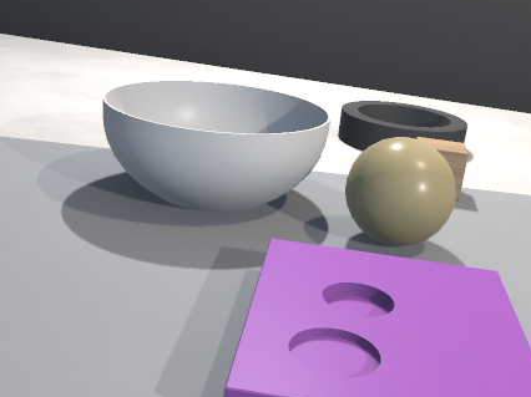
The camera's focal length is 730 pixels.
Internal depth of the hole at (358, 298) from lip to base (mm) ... 6
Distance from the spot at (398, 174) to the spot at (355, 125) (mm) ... 221
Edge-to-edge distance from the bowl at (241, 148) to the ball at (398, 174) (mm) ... 22
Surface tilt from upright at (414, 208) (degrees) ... 2
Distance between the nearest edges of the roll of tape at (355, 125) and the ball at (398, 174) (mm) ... 150
